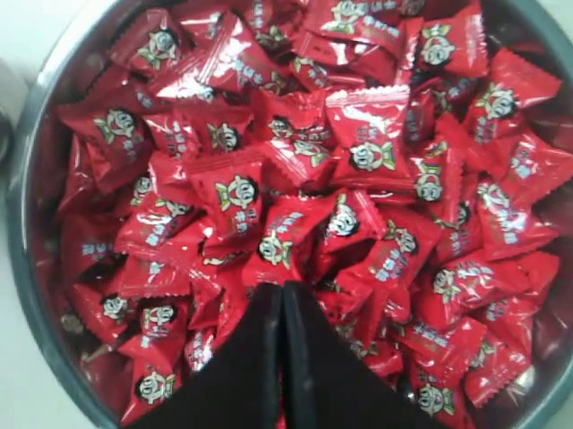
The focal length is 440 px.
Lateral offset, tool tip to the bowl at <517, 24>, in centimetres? right 8.7
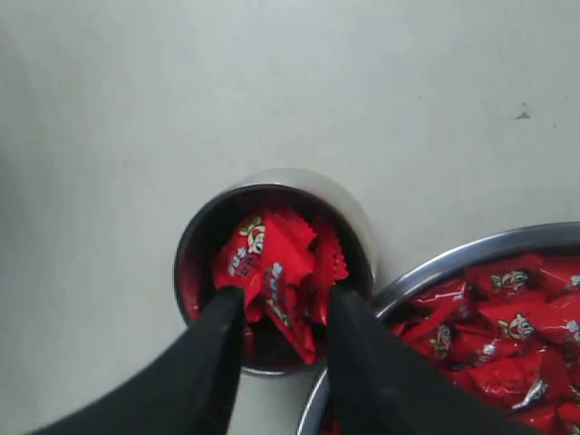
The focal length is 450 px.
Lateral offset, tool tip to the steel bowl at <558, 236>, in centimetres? right 10.7
